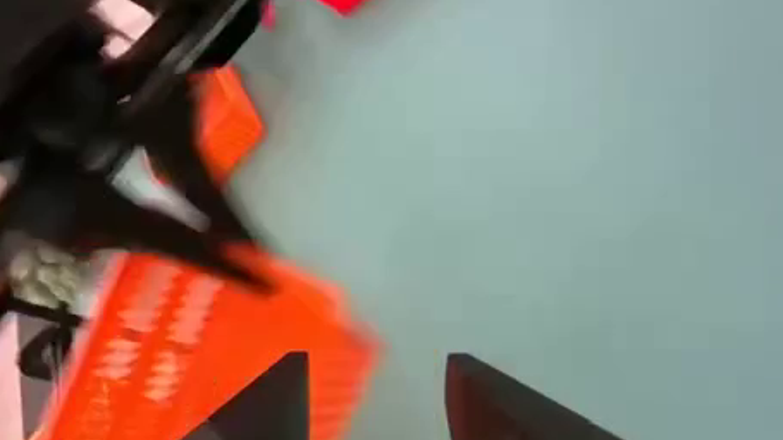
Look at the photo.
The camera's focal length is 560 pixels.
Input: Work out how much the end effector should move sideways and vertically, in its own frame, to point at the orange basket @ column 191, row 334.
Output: left: 68 mm, down: 46 mm
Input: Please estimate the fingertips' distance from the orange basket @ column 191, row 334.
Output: approx 141 mm
